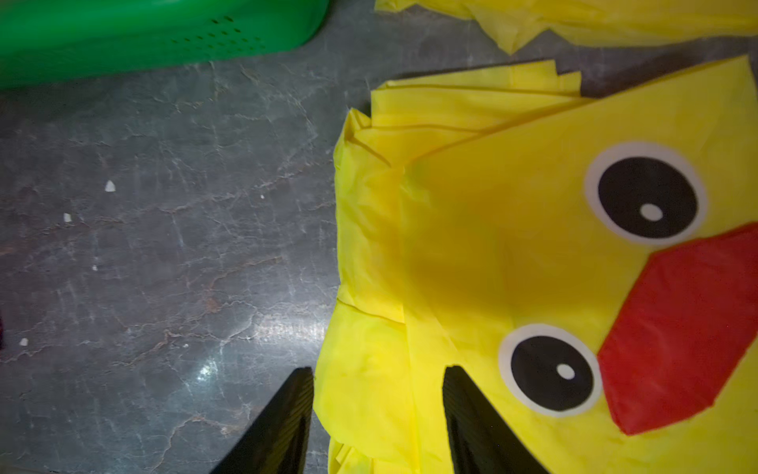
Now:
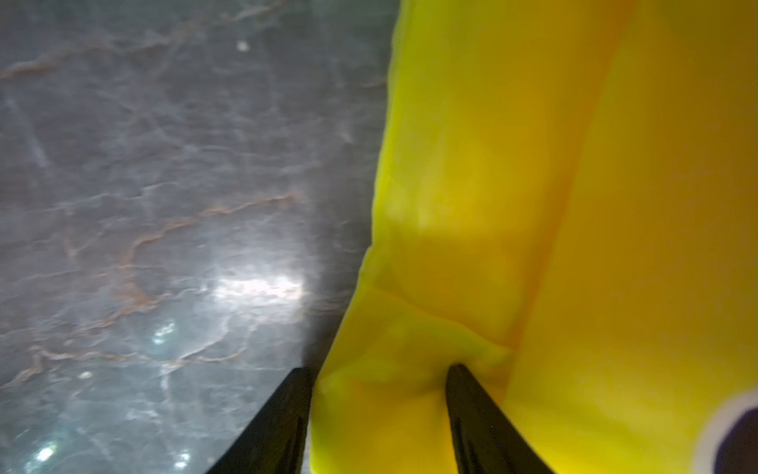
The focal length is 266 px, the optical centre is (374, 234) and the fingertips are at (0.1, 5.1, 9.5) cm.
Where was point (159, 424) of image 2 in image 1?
[217, 375]
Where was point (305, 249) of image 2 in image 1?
[287, 281]
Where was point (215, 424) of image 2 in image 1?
[243, 376]
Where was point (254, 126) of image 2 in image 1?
[265, 227]
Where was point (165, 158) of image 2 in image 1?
[230, 241]
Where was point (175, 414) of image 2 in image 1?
[224, 369]
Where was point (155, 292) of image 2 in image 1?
[221, 302]
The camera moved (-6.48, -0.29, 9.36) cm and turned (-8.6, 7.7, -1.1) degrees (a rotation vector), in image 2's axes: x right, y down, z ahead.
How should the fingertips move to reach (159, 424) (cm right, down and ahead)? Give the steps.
Match in image 1: (217, 375)
Lens distortion: small
Corrected for the turn = (217, 375) rotated by (8.6, -7.7, 1.1) degrees = (175, 334)
Disparity in y = 334 - 424 = -90 px
Pixels from centre = 334 - 234 = 100 px
Depth = (focal length * move down - pixels from centre * move ahead) / disparity = (266 * (-0.29) - 100 * 9.36) / (-90) = (-77.14 - 936) / (-90) = -1013.14 / (-90) = 11.3 cm
Right of the camera ≈ -9.2 cm
Down from the camera ≈ 7.6 cm
Offset = (right, down, depth) - fingertips = (-9.2, 7.6, 11.3) - (0.1, 5.1, 9.5) = (-9.3, 2.5, 1.8) cm
Would closing now pinch that exact spot? no
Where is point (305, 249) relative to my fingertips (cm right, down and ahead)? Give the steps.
Match in image 1: (287, 281)
Lens distortion: small
Corrected for the turn = (287, 281) rotated by (8.6, -7.7, 1.1) degrees = (246, 240)
Disparity in x = 246 - 305 = -59 px
Pixels from centre = 246 - 374 = -128 px
Depth = (focal length * move right - pixels from centre * move ahead) / disparity = (266 * (-6.48) - (-128) * 9.36) / (-59) = (-1723.68 - (-1198.08)) / (-59) = -525.6 / (-59) = 8.9 cm
Right of the camera = (x - centre x) * depth / focal length = (305 - 374) * 8.9 / 266 = -2.3 cm
Down from the camera = (y - centre y) * depth / focal length = (249 - 234) * 8.9 / 266 = 0.5 cm
Offset = (right, down, depth) - fingertips = (-2.3, 0.5, 8.9) - (0.1, 5.1, 9.5) = (-2.4, -4.6, -0.6) cm
Would closing now pinch that exact spot? no
